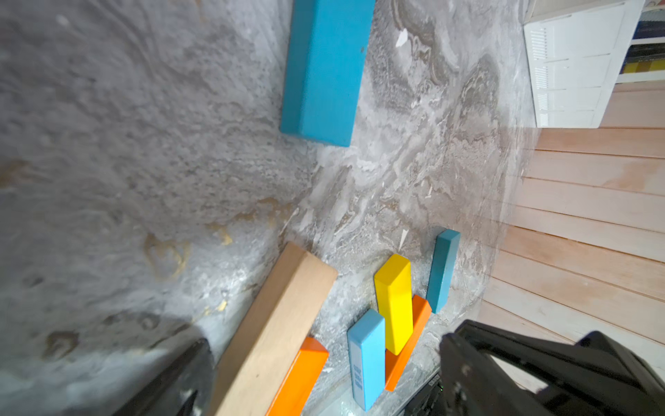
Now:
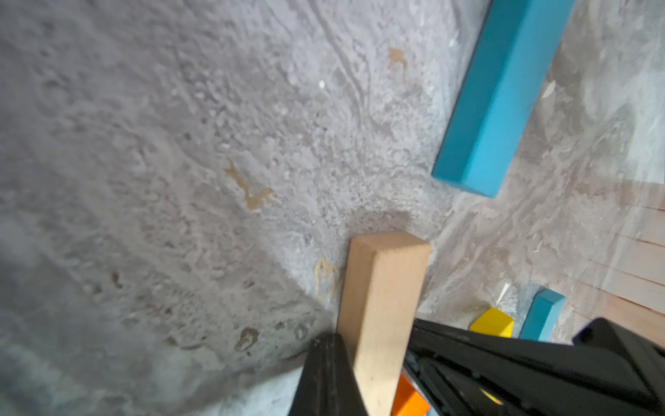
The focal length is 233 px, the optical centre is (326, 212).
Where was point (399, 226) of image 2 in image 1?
[254, 188]
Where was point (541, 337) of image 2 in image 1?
[446, 272]
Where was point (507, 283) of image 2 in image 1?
[405, 229]
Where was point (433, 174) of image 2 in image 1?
[281, 128]
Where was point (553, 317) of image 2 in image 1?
[454, 252]
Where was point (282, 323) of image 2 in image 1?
[113, 317]
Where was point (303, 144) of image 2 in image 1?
[59, 99]
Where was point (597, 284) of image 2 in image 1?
[495, 218]
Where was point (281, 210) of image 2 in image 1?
[55, 186]
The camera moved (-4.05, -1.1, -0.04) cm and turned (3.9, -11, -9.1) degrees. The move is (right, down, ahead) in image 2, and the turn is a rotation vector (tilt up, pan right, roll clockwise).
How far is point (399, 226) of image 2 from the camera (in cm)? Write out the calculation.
Same point in image 1: (254, 188)
Lens distortion: small
Without the rotation = (254, 188) rotated by (-3.9, 11, 9.1) degrees = (304, 197)
Parallax in x = 304 − 399 = -95 px
Pixels from centre = 304 − 326 = -22 px
Depth = (focal length × move right − pixels from centre × move ahead) ÷ parallax = (233 × (-4.05) − (-22) × (-0.04)) ÷ (-95) = (-943.65 − 0.88) ÷ (-95) = -944.53 ÷ (-95) = 9.9 cm
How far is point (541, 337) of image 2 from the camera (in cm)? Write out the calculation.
Same point in image 1: (446, 272)
Lens distortion: small, but non-square pixels can throw off triangulation
Depth ≈ 22.1 cm
